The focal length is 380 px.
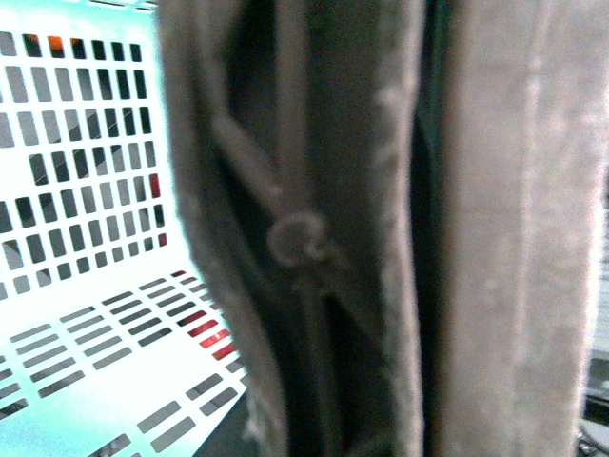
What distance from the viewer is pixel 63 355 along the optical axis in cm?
24.0

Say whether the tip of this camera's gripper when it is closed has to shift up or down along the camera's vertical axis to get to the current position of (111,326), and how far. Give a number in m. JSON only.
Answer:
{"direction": "down", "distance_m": 0.044}

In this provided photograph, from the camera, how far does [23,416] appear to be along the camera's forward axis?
200mm

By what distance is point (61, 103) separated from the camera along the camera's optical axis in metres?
0.25

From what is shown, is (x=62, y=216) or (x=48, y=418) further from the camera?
(x=62, y=216)

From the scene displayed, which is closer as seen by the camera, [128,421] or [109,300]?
[128,421]

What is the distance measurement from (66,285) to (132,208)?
74 mm

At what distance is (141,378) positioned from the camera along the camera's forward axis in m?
0.23

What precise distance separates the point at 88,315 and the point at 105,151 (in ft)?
0.40

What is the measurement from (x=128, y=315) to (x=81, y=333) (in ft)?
0.10

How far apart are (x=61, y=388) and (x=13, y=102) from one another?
0.17 metres

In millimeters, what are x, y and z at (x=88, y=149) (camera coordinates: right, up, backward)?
(-152, 60, -266)

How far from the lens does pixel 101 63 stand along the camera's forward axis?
10.16 inches

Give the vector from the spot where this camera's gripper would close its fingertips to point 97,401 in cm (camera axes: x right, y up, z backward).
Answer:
(-12.5, -7.3, -11.1)

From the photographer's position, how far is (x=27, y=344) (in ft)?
0.81

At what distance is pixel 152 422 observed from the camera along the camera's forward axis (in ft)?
0.67

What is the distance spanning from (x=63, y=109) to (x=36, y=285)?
12.2cm

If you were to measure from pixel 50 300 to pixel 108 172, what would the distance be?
101 millimetres

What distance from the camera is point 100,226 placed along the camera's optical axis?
286 millimetres

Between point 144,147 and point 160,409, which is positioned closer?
point 160,409

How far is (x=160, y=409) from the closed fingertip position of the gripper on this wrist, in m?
0.16

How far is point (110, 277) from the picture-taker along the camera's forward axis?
0.30 meters

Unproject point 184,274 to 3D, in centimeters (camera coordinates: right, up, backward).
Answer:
(-10.3, -3.5, -32.7)

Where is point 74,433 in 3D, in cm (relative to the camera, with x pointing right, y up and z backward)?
(-11.8, -10.3, -19.4)
